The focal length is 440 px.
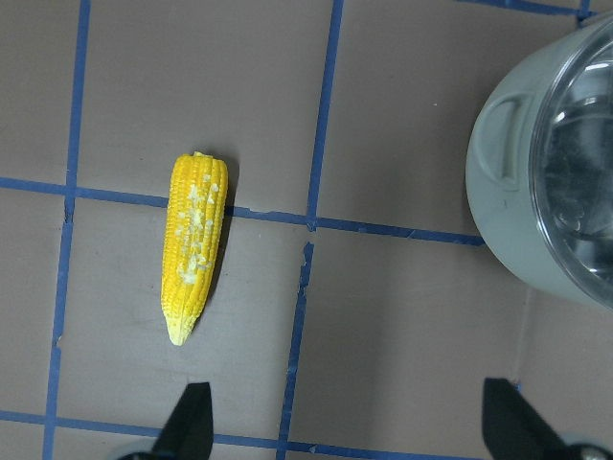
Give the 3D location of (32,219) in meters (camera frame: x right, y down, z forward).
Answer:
(-0.273, -0.012, 0.436)

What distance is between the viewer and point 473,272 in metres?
0.459

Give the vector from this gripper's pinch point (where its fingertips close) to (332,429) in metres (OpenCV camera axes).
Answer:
(0.013, 0.151, 0.308)

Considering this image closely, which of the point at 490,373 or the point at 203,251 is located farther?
the point at 490,373

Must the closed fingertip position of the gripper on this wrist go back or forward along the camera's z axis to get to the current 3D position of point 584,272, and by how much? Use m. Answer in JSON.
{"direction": "forward", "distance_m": 0.167}

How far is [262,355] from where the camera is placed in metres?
0.458

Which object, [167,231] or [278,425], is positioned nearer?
[167,231]

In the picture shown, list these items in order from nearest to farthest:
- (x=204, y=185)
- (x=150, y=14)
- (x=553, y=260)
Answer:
1. (x=553, y=260)
2. (x=204, y=185)
3. (x=150, y=14)

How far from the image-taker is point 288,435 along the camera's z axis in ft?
1.531

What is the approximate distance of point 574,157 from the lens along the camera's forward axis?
16.14 inches

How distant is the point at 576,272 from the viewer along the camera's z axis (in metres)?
0.329

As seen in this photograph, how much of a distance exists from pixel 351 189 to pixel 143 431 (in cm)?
33.0

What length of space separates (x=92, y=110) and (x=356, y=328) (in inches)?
13.35

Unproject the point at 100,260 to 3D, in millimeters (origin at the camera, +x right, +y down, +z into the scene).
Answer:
(-208, 28, 443)

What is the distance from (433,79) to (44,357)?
48.0cm

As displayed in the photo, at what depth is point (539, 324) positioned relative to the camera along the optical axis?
1.532ft

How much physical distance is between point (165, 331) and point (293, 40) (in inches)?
12.43

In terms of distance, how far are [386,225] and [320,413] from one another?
8.20 inches

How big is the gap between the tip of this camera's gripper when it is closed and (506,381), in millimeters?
55

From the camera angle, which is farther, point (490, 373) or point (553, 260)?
point (490, 373)

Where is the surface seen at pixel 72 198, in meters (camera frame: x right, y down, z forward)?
(-0.233, -0.032, 0.436)

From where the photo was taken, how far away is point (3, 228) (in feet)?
1.429

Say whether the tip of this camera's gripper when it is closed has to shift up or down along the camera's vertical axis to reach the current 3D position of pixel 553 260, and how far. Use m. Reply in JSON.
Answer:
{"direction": "up", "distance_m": 0.036}

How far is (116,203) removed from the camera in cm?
43.9

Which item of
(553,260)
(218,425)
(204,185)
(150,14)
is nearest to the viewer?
(553,260)

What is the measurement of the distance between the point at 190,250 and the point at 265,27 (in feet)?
0.742

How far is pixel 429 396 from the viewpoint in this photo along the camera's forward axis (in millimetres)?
469
